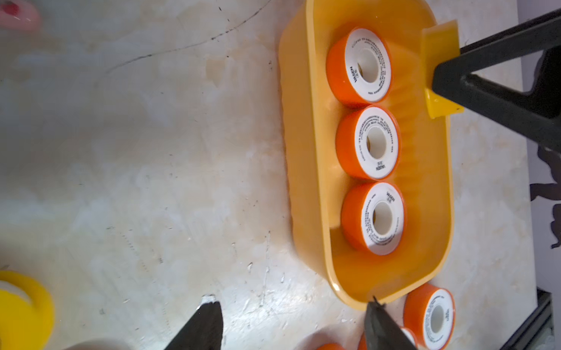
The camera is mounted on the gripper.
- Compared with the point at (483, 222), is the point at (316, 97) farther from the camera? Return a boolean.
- False
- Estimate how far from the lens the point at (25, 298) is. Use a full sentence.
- The camera sees the point at (25, 298) at a depth of 126 mm.
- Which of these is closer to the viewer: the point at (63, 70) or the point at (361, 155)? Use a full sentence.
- When the point at (63, 70) and the point at (361, 155) are compared by distance to the camera, the closer is the point at (63, 70).
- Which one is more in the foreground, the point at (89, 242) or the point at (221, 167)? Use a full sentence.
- Of the point at (89, 242) and the point at (221, 167), the lower depth value goes to the point at (89, 242).
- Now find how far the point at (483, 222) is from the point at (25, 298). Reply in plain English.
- Straight-line distance, the point at (25, 298) to the point at (483, 222): 531 mm.
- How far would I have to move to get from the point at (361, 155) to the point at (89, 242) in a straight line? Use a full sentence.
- In the real scene, the point at (361, 155) and the point at (89, 242) are separated by 215 mm, point to point.
